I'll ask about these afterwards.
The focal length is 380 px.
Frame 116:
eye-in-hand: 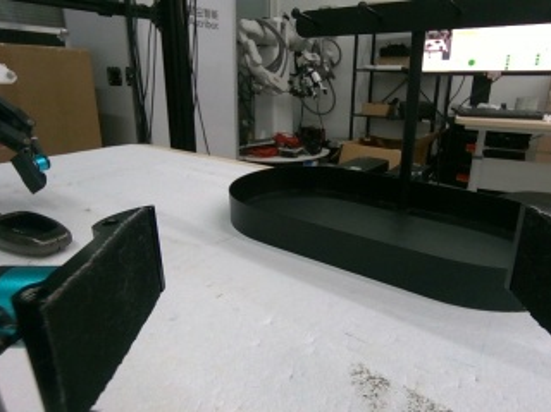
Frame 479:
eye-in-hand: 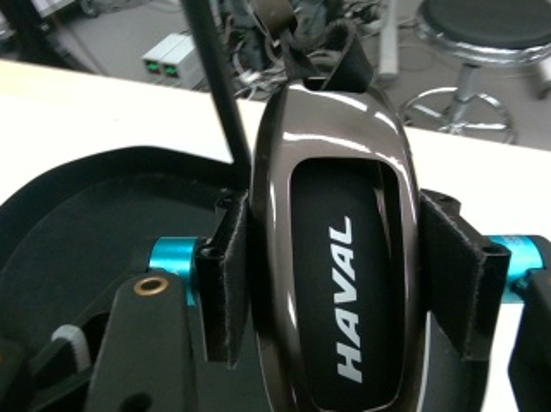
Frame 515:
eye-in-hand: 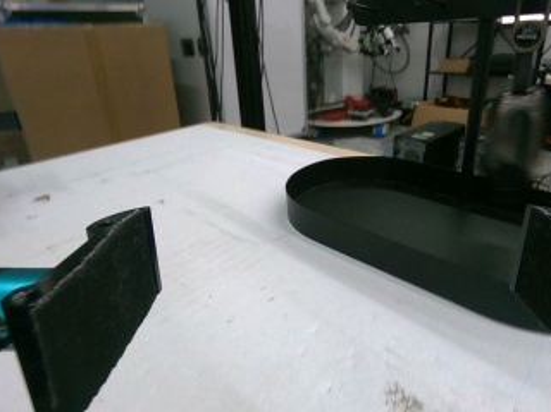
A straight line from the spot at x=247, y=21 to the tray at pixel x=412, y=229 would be 1.345 metres long.
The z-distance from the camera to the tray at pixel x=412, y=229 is 0.329 metres.
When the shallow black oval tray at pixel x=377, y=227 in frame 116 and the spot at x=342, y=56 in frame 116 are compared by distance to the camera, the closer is the shallow black oval tray at pixel x=377, y=227 in frame 116.
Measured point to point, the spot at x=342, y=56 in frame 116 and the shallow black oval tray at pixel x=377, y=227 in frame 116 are 3.249 metres apart.
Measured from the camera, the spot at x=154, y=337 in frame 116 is 0.203 metres away.
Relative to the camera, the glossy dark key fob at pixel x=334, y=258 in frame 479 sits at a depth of 0.087 metres.
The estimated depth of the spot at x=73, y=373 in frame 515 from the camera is 0.063 metres.
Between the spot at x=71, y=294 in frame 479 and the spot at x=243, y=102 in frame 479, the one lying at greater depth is the spot at x=243, y=102 in frame 479.
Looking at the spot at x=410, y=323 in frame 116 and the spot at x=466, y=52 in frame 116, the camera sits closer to the spot at x=410, y=323 in frame 116.
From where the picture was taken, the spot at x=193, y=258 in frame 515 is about 0.317 metres away.
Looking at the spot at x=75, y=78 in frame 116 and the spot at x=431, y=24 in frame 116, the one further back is the spot at x=75, y=78 in frame 116.
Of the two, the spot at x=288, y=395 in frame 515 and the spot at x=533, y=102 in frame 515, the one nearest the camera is the spot at x=288, y=395 in frame 515.
